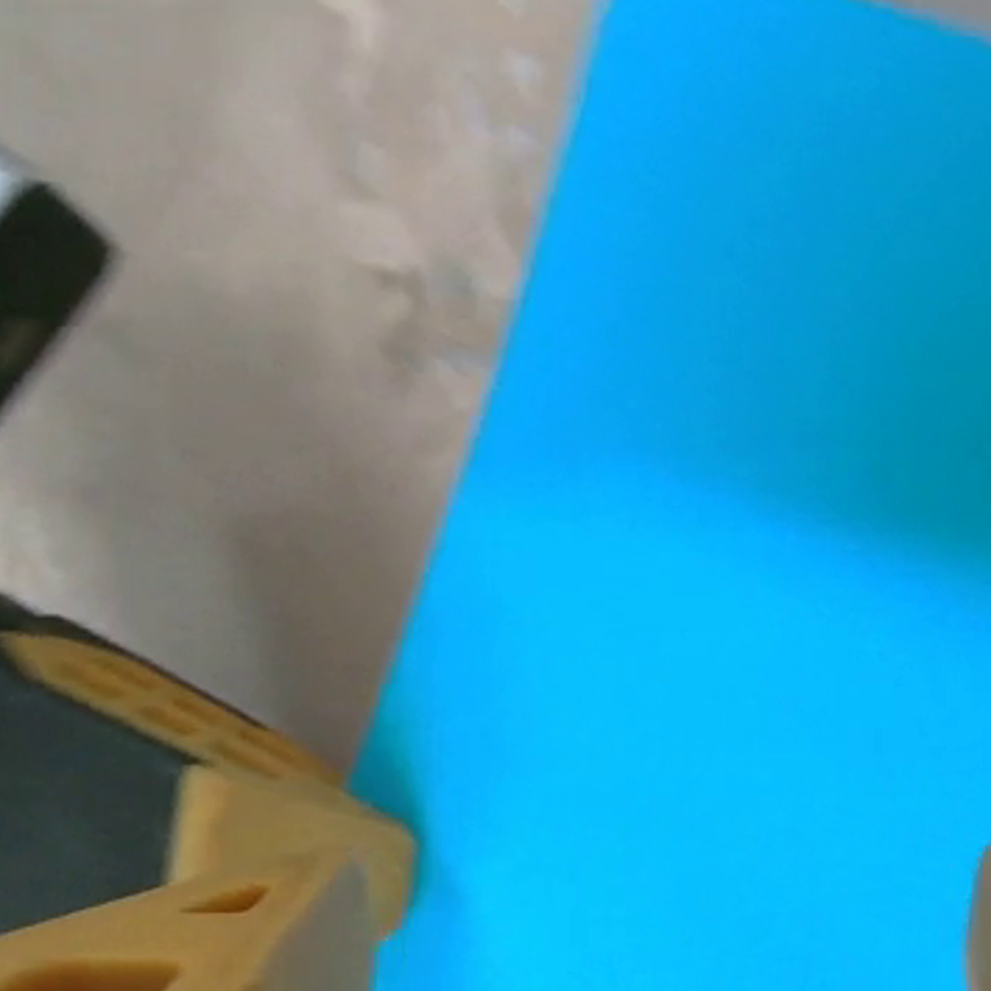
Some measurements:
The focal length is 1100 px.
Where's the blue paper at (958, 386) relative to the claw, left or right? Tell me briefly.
Should be right.
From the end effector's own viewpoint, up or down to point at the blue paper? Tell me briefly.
In the picture, up.
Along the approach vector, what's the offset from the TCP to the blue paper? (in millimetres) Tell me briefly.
49 mm in the pointing direction.
